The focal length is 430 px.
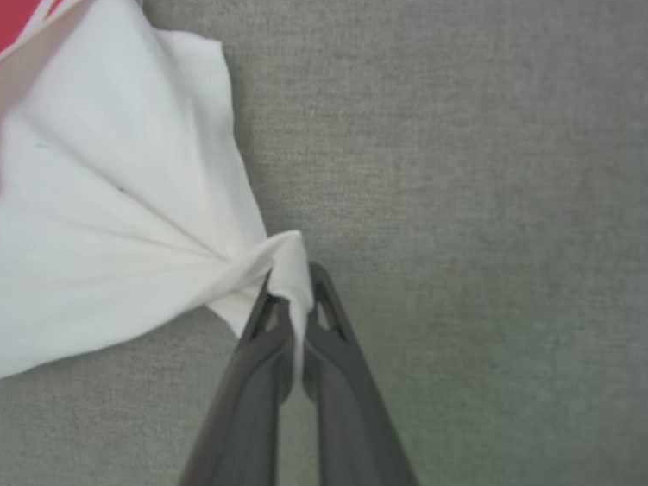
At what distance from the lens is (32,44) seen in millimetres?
149

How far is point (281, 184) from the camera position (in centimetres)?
14.7

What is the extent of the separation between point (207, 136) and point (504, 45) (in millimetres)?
107

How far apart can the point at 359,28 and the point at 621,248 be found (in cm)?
11.7

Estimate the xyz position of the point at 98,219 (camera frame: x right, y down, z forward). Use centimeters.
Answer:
(-8.3, -0.9, 14.9)

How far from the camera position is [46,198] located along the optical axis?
151mm

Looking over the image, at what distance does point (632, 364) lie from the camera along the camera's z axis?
14.5 cm

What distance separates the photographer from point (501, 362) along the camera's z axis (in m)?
0.14

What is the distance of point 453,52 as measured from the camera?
0.15 m

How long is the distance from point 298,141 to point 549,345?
0.11m

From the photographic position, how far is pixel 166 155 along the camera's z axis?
0.468ft

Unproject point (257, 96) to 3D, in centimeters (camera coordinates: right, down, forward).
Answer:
(-2.4, -5.3, 15.1)

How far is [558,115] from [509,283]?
6.0cm

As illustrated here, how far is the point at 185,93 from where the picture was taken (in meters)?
0.15

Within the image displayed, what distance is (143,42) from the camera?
0.475ft

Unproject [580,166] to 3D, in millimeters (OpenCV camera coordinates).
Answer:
(87, -26, 148)

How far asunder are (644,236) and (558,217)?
2.9cm

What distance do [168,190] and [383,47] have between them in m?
0.09
